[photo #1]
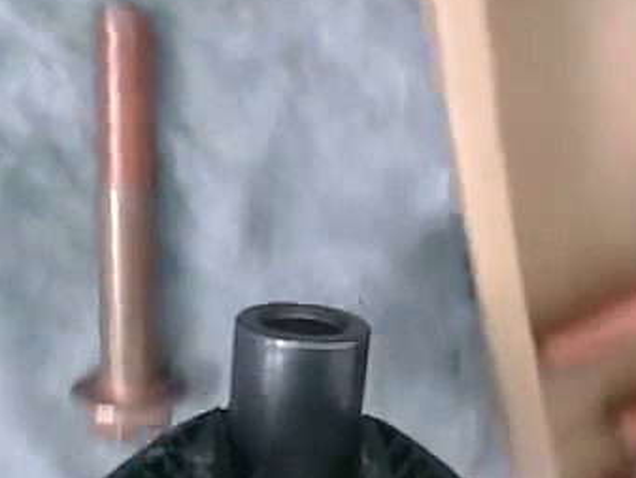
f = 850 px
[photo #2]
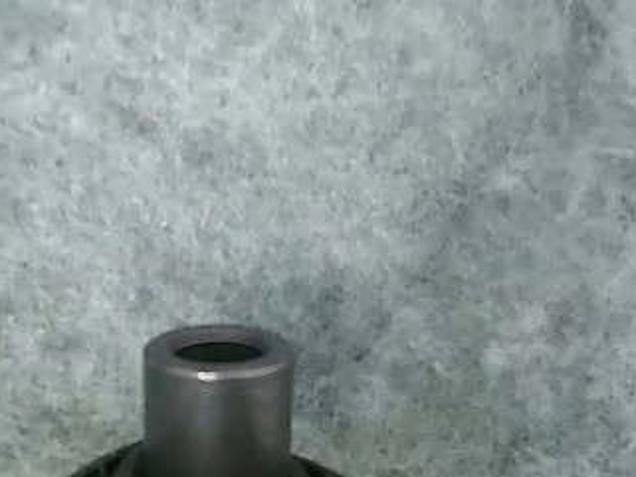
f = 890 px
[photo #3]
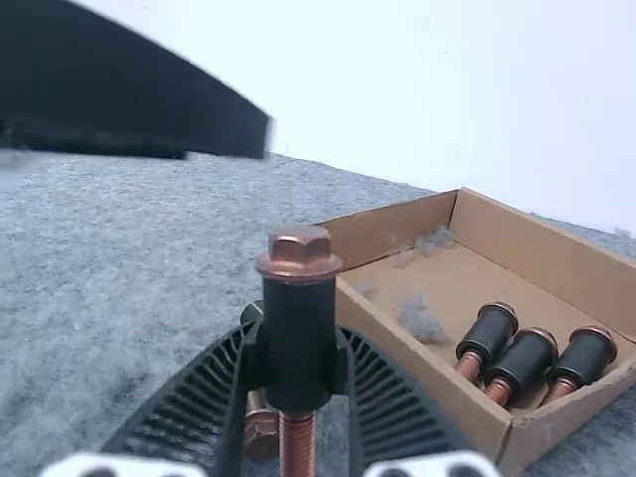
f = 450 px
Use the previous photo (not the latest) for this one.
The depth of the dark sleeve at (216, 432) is 107 millimetres.
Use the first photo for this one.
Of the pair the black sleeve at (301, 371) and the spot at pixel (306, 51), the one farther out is the spot at pixel (306, 51).
